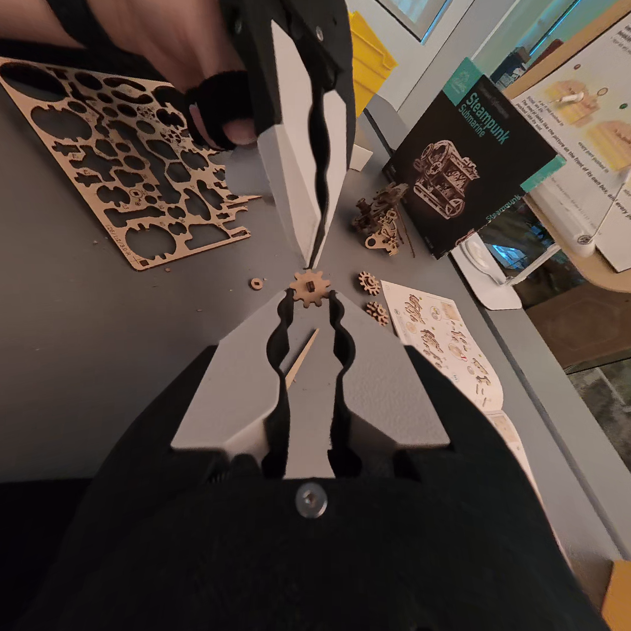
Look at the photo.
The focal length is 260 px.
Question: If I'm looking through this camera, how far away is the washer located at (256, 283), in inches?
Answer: Roughly 8.6 in from the viewpoint.

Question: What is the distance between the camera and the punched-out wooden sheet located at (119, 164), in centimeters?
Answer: Depth: 19.6 cm.

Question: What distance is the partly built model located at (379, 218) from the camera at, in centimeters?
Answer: Roughly 30.4 cm.

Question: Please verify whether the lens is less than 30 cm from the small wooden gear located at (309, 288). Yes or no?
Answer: Yes.

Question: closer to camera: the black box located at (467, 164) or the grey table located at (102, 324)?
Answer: I'd say the grey table.

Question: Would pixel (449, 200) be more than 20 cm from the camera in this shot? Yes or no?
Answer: Yes.

